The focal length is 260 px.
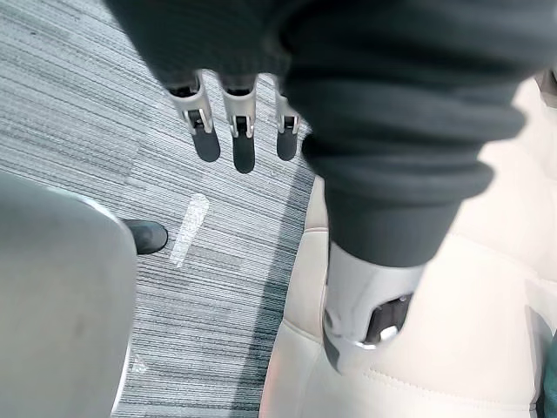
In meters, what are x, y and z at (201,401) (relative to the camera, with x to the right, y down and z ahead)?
(-0.178, 0.395, 0.562)

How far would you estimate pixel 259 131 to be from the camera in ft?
2.214

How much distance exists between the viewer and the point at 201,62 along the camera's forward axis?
0.075m

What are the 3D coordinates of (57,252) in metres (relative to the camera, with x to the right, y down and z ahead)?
(-0.116, 0.019, 0.135)

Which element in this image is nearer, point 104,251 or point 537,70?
point 537,70

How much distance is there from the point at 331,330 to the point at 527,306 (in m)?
0.470

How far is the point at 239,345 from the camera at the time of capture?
0.610 metres

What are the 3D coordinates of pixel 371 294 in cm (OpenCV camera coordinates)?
(2.3, 2.1, 7.1)

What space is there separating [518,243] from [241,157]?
1.516 ft

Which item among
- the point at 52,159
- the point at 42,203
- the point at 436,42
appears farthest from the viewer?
the point at 52,159

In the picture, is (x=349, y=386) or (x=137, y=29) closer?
(x=137, y=29)

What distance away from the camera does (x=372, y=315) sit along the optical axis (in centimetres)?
7.6

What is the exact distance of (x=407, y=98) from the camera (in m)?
0.046

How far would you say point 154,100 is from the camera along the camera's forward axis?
0.570m

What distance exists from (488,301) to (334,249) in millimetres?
394

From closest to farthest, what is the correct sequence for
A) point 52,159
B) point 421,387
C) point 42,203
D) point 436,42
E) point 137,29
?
point 436,42, point 137,29, point 42,203, point 421,387, point 52,159

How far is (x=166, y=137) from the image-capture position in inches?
22.63

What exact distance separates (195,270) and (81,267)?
44.9cm

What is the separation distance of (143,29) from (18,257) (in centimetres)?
11.7

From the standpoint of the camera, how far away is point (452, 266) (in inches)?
13.04

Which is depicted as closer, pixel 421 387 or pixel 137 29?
pixel 137 29

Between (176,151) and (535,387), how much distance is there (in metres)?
0.731

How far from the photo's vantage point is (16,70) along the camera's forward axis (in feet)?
1.541
